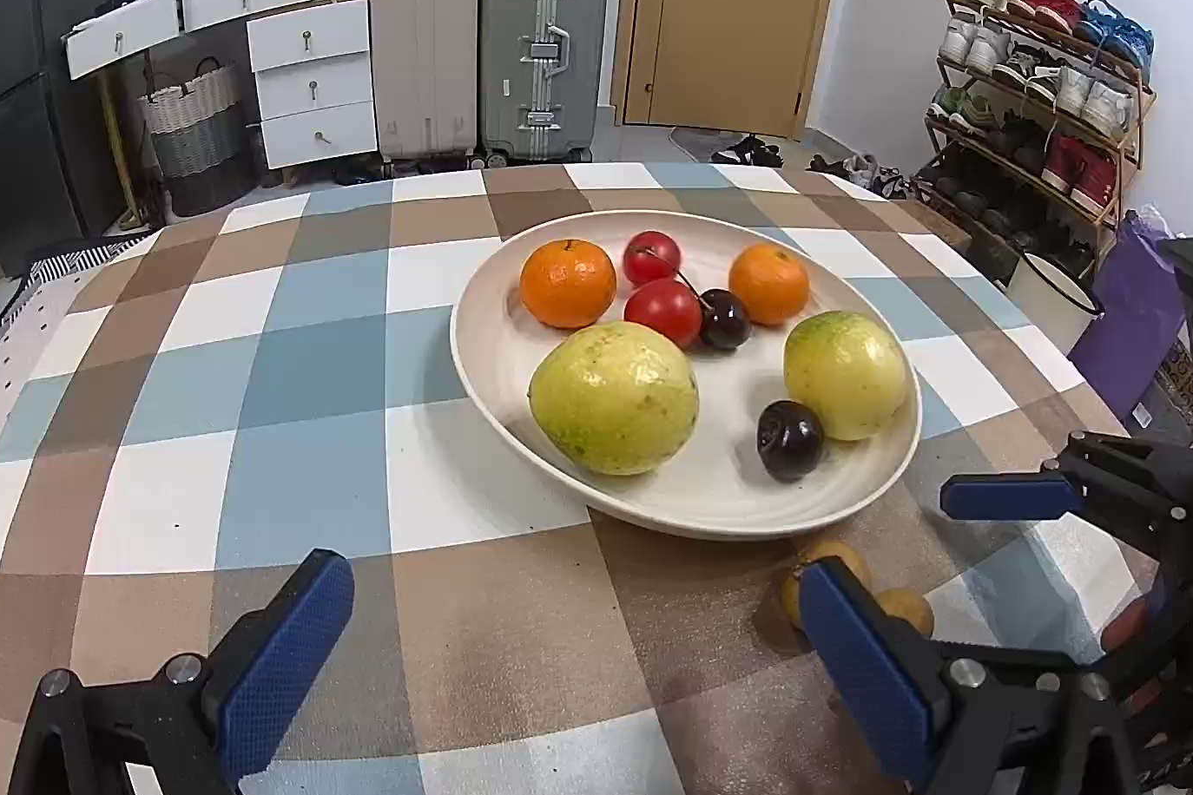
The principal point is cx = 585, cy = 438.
Where is the dark cherry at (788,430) located with respect to the camera? Answer as x, y, z in cm, with axes x right, y down, z forward. (9.4, 1.2, 22.2)
